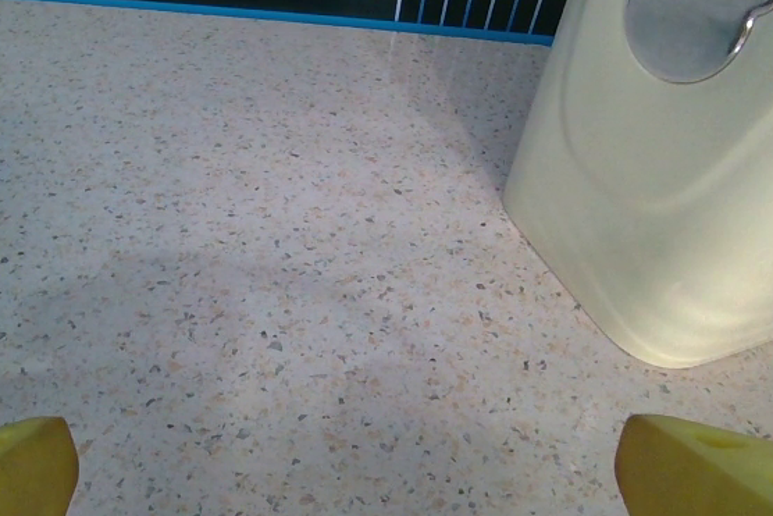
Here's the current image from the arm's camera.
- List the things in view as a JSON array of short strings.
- ["cream container", "speckled countertop", "blue wire rack", "two yellow gripper fingers"]
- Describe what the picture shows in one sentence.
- A speckled light countertop with a cream container on the right, part of a blue wire rack along the top edge, and two yellow gripper fingertips in the bottom corners.
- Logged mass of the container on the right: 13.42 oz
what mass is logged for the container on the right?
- 13.42 oz
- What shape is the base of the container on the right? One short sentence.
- Its base looks like a rectangle with rounded corners.
- How far is the cream holder at (662, 182) from the end effector fingertips?
- 5.7 inches.
